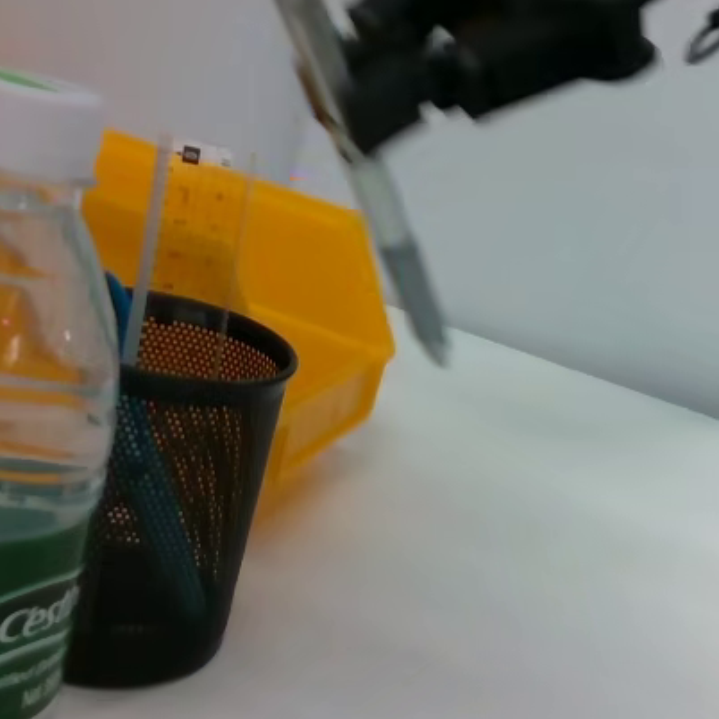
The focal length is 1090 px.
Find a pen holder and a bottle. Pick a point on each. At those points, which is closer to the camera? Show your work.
Pen holder: at (201, 397), depth ≈ 30.7 cm
Bottle: at (2, 328), depth ≈ 23.2 cm
Comparison: 23.2 < 30.7
Answer: bottle
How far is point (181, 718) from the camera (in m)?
0.330
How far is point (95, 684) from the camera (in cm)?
33.1
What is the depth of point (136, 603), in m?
0.326
